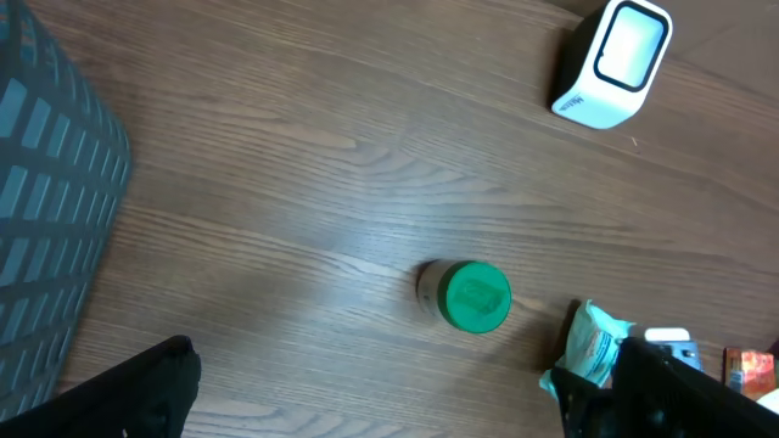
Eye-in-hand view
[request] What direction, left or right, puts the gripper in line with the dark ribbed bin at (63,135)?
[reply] Left.
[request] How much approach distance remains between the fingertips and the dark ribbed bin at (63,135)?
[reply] 0.167 metres.
